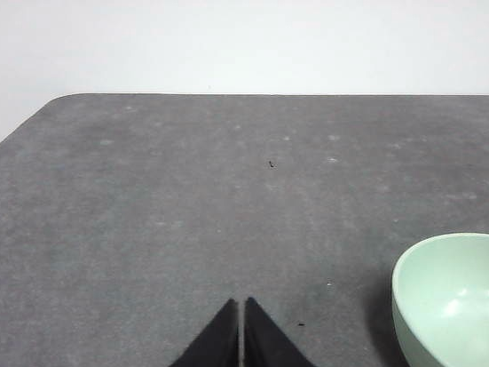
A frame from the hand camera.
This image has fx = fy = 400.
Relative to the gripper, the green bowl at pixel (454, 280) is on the right.
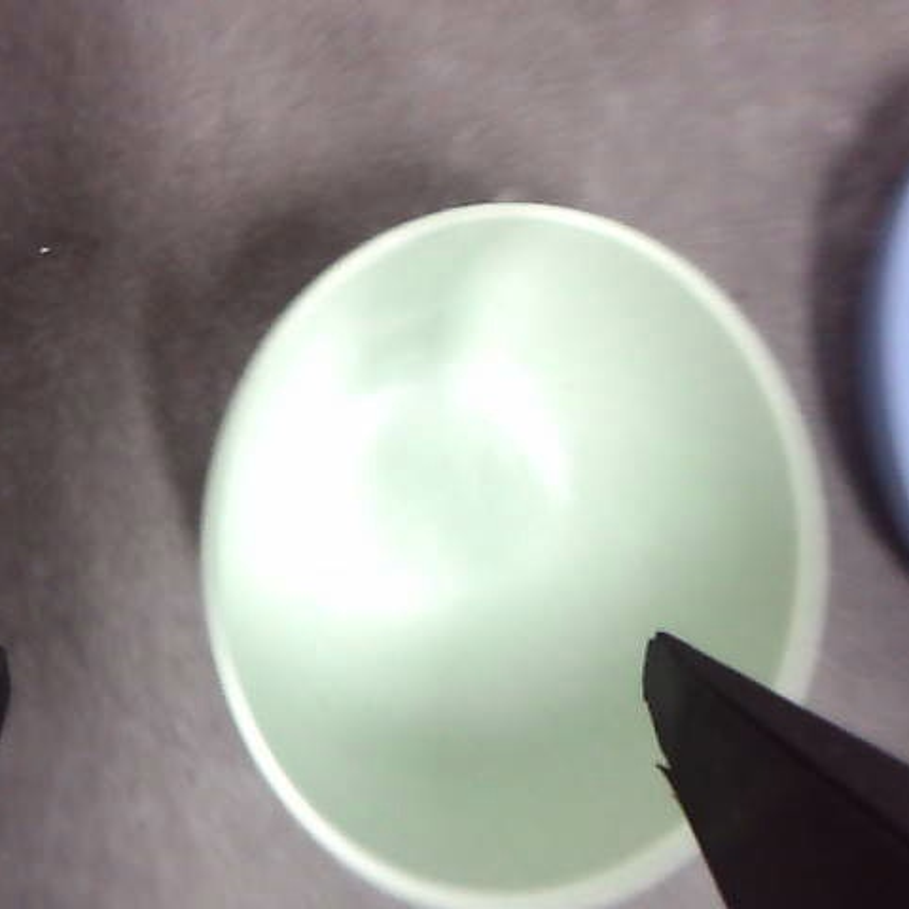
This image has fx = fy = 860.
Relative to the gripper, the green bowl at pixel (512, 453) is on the right.
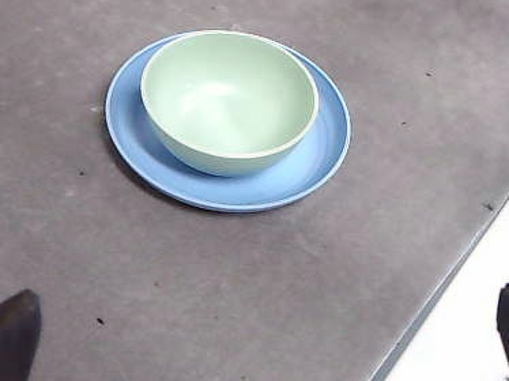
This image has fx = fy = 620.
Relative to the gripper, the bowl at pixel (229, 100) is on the left.
